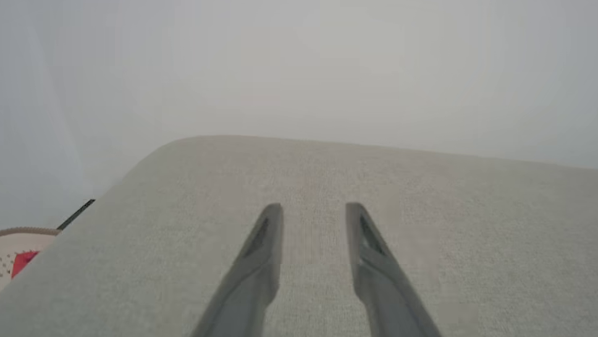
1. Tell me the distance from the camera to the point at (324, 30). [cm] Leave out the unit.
62.7
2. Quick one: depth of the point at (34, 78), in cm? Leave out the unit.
73.9
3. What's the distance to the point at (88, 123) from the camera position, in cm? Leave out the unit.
81.0
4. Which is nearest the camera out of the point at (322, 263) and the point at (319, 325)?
point at (319, 325)
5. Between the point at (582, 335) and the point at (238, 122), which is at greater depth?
point at (238, 122)
